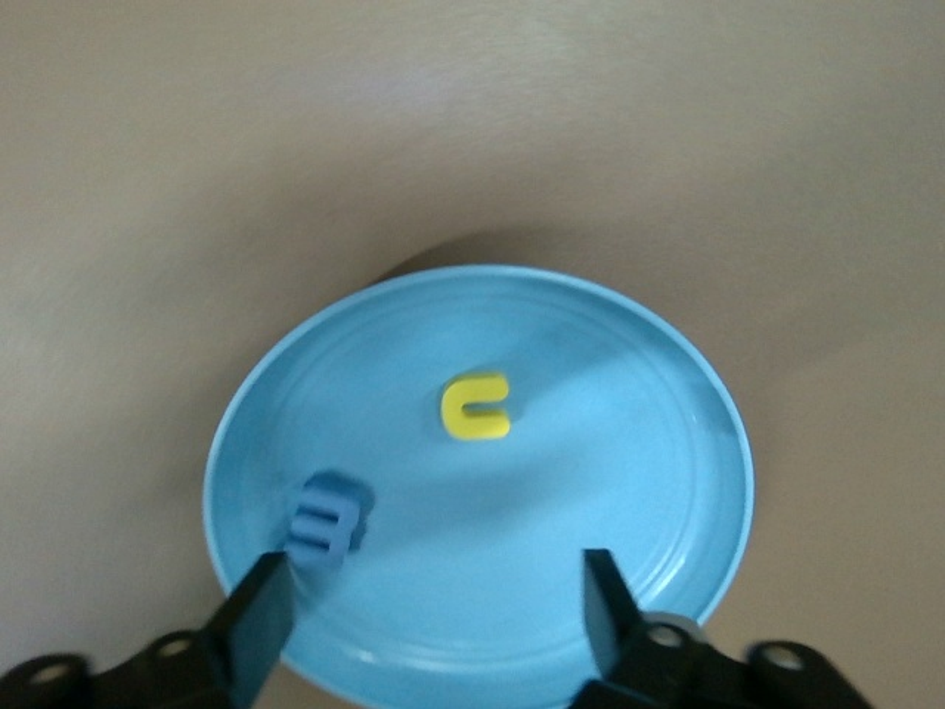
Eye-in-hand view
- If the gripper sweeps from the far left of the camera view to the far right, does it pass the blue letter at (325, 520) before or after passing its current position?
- Before
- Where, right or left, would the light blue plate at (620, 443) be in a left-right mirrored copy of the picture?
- Left
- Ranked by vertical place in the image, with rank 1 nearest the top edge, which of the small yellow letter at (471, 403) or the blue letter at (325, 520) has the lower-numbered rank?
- The small yellow letter
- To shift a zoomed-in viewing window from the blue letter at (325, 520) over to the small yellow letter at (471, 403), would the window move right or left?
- Right
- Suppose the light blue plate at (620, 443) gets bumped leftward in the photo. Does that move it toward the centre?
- Yes
